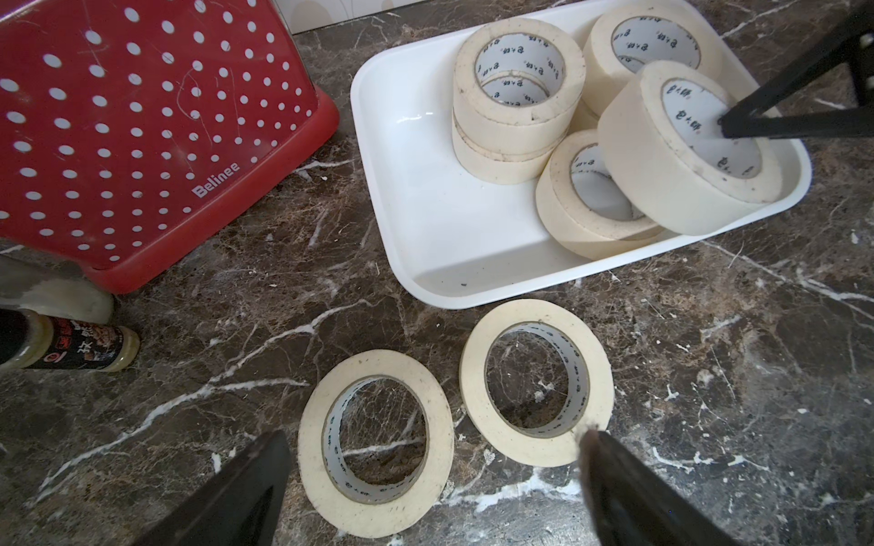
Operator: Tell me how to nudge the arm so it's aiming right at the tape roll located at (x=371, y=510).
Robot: 4.3 cm to the left and 14.5 cm down, then it's aligned.
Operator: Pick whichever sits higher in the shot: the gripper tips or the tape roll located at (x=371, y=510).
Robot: The gripper tips are higher in the shot.
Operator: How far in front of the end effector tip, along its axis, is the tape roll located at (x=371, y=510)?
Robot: 5.7 cm.
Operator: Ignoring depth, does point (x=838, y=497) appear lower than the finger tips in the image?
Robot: Yes.
